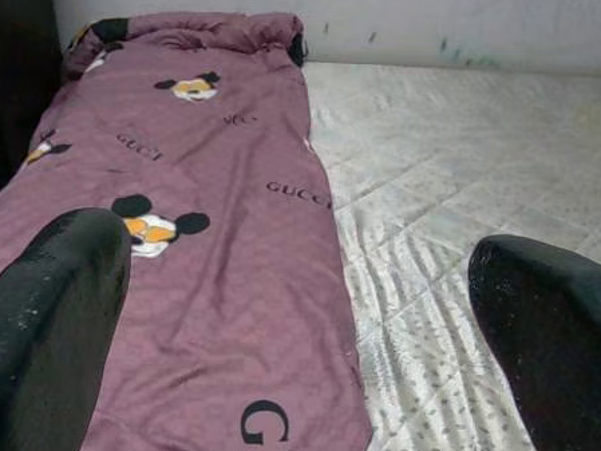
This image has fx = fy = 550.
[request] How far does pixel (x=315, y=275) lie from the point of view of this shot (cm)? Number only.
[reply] 63.1
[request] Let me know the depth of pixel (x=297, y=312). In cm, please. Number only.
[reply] 56.8
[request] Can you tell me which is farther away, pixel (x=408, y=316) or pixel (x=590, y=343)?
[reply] pixel (x=408, y=316)
